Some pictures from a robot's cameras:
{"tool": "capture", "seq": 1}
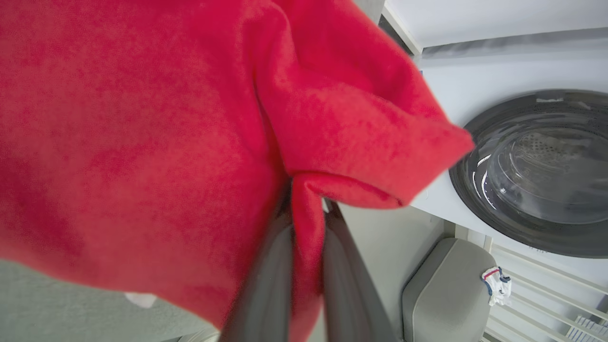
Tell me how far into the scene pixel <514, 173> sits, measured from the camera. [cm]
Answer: 69.4
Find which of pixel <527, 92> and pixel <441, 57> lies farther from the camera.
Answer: pixel <441, 57>
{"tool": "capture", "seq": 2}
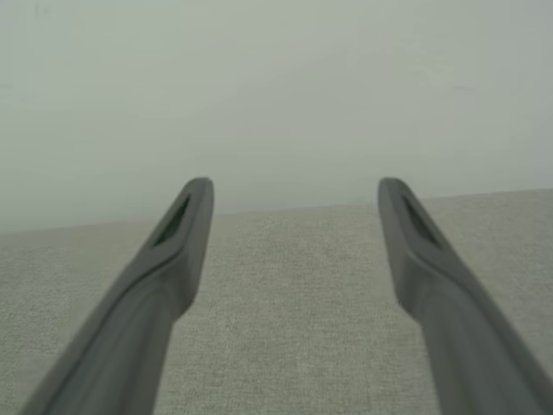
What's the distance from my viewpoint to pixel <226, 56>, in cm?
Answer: 55.4
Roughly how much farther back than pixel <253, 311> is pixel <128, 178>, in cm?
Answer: 34.1
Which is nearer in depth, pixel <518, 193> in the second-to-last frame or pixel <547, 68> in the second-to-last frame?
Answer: pixel <547, 68> in the second-to-last frame
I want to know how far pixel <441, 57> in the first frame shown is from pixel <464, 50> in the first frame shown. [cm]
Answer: 6.7
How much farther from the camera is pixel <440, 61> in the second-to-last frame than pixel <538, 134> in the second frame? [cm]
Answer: 17.9
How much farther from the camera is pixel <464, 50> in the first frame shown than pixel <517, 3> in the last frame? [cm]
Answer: 21.9
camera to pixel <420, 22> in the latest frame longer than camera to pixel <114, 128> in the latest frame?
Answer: Nope.
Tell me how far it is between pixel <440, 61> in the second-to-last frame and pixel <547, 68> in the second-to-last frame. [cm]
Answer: 27.9
